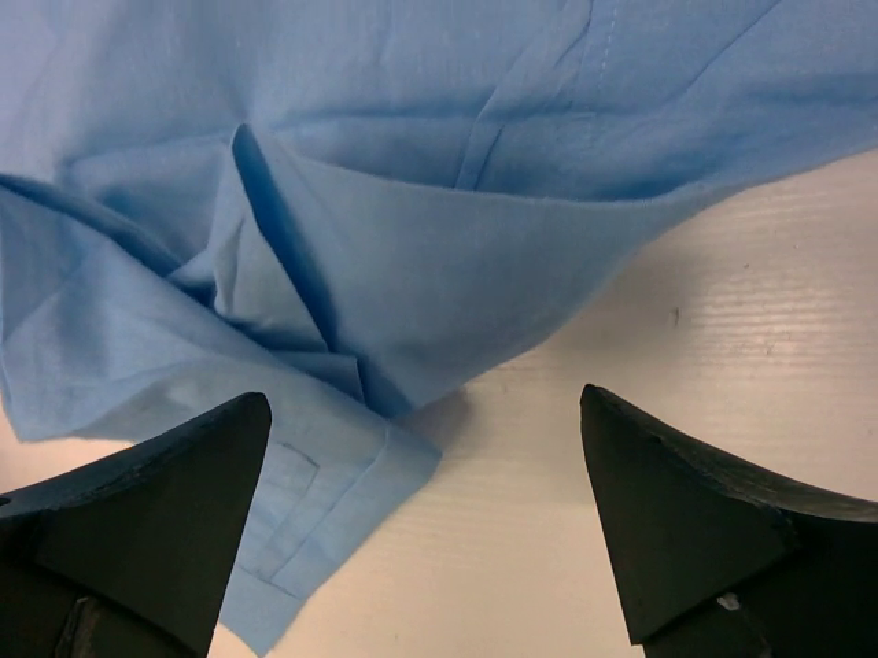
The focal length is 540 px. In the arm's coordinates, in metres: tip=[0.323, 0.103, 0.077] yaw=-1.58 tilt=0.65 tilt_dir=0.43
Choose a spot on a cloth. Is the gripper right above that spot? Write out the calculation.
Cloth: pixel (443, 144)
Going straight down, the gripper lands at: (463, 356)
Error right in the image ≈ -0.009 m
Error up in the image ≈ 0.069 m
Image right, in the arm's axes = (cos(yaw), sin(yaw)) = (cos(-1.58), sin(-1.58)) = (-0.009, -1.000)
Image up, in the arm's axes = (-sin(yaw), cos(yaw)) = (1.000, -0.009)
Move = error right × image right + error up × image up = -0.009 × (-0.009, -1.000) + 0.069 × (1.000, -0.009) = (0.069, 0.008) m
New position = tip + move = (0.323, 0.103) + (0.069, 0.008) = (0.392, 0.111) m
Length of the move = √(0.069² + 0.008²) = 0.069 m
Lined up (within 0.02 m)? 0.069 ≥ 0.02, so no
